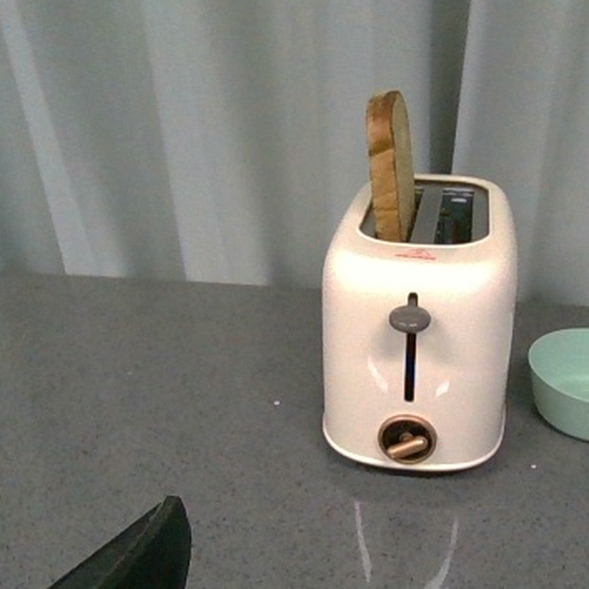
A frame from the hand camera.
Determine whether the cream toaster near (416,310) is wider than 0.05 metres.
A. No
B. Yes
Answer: B.
